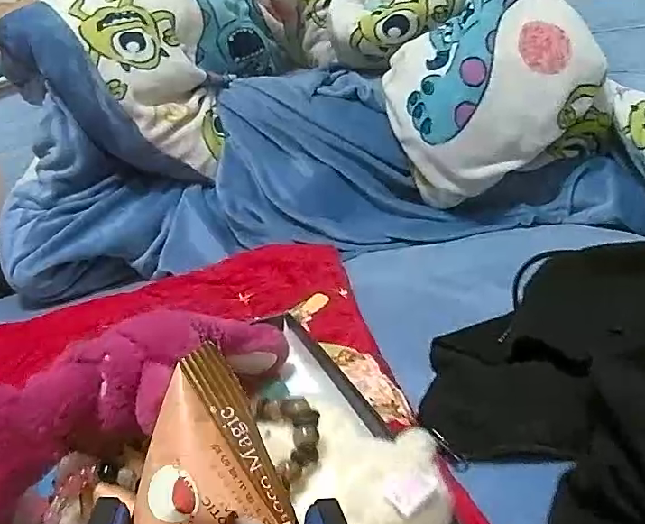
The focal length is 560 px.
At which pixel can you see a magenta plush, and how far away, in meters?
(73,399), 0.236 meters

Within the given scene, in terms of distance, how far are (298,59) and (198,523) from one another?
3.664 feet

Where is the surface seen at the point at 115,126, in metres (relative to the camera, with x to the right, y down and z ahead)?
(-0.300, -0.214, 0.784)

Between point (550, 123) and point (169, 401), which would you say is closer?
point (169, 401)

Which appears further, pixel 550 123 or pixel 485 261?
pixel 550 123

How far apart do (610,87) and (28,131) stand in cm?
123.1

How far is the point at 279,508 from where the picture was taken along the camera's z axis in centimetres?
10.5

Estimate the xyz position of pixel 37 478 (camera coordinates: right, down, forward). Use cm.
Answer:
(-14.5, 10.8, 24.1)

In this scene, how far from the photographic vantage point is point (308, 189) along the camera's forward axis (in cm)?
83.3

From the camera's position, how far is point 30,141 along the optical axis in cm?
120.8

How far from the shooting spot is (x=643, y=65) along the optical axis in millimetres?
777

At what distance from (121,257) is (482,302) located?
555mm

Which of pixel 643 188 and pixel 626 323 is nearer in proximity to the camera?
pixel 626 323

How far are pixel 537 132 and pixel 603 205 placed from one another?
0.142 metres

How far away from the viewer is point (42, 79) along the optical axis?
0.818 meters

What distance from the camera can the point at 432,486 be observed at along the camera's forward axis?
18.1 centimetres

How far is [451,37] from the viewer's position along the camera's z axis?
76.7 centimetres

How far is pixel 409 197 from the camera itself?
33.24 inches

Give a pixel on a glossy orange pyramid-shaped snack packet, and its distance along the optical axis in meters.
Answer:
(212,490), 0.102 meters
